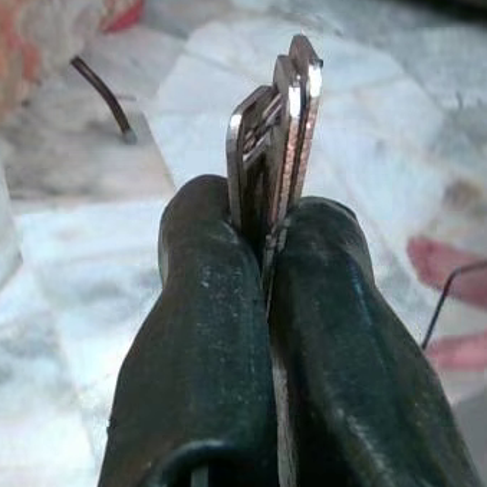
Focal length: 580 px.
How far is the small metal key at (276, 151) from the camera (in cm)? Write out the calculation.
Actual span ≈ 1.2 cm
Edge pixels: (227, 142), (307, 158)
Span in pixels = √((307 - 227)² + (158 - 142)²) = 82 px
Depth = focal length × actual span / span in pixels = 580 × 1.2 / 82 = 8.5 cm
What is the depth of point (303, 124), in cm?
7.3
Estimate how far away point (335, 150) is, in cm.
117.5
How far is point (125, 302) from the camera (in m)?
0.944
